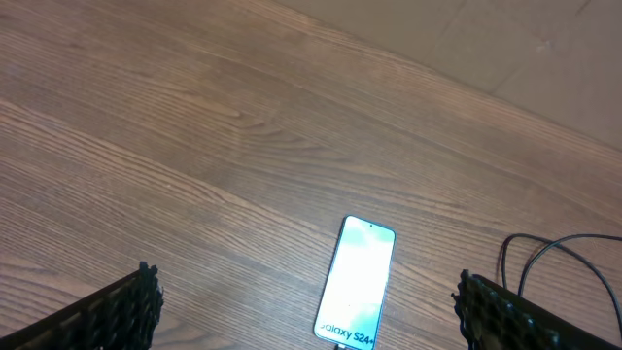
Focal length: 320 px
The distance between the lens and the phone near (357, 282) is 405 mm.
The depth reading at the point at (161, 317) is 351 mm.
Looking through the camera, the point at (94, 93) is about 444 mm away.
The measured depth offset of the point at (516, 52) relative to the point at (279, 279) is 130 mm.
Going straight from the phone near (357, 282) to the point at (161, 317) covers 234 mm.
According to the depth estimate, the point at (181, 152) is 433 mm from the camera.
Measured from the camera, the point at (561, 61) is 510 mm away.
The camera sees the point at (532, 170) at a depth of 544 mm.
